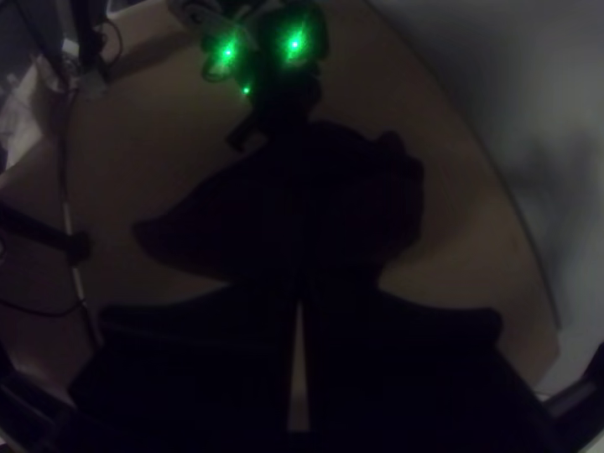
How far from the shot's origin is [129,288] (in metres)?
0.361

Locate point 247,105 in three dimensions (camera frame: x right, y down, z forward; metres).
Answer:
(-0.094, -0.204, 0.453)

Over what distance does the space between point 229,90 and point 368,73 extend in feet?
0.894

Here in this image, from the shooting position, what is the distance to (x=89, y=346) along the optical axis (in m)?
0.328

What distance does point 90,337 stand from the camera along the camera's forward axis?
332 millimetres

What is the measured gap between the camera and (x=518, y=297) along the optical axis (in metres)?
0.415

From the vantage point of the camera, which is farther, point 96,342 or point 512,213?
point 512,213

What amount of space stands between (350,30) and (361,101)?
0.215 m

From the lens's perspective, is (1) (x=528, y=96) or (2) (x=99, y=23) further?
(2) (x=99, y=23)

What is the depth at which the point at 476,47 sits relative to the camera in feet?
1.515

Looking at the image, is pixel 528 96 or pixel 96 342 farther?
pixel 528 96

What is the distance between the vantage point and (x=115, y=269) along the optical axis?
36.5cm

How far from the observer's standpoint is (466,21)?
0.443 metres

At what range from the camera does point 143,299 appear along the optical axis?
36.1 centimetres

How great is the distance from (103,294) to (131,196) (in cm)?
16.1

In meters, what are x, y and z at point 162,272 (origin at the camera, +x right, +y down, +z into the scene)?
(-0.198, 0.069, 0.374)

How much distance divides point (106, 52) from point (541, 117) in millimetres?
963
